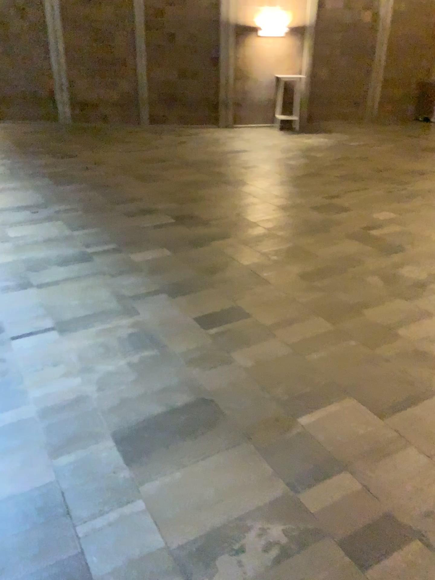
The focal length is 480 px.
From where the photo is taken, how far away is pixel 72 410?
2.65m

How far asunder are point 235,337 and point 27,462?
154cm

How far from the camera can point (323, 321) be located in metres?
3.54

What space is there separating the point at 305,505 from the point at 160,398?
1.01m

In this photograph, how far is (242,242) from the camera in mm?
4945

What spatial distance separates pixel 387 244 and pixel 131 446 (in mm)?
3529

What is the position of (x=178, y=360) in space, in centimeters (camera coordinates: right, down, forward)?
(-24, 49, 310)

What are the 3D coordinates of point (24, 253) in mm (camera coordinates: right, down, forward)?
(-1823, -284, 4594)

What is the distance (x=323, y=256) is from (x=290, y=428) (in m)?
2.43

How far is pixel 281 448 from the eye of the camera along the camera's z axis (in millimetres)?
2406

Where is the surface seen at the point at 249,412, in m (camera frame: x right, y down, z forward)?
(0.18, 0.71, 2.65)

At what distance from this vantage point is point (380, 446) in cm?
242

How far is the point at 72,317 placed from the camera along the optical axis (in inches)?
141

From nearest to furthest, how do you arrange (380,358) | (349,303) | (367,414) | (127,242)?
(367,414) → (380,358) → (349,303) → (127,242)

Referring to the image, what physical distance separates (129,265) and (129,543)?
2786 millimetres

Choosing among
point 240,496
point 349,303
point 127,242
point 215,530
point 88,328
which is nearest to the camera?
point 215,530

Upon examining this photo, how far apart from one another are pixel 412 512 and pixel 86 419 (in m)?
1.64

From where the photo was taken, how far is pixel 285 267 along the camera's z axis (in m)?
4.41

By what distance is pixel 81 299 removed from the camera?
151 inches

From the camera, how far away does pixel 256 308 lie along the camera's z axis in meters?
3.71

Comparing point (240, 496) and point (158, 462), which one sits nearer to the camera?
point (240, 496)
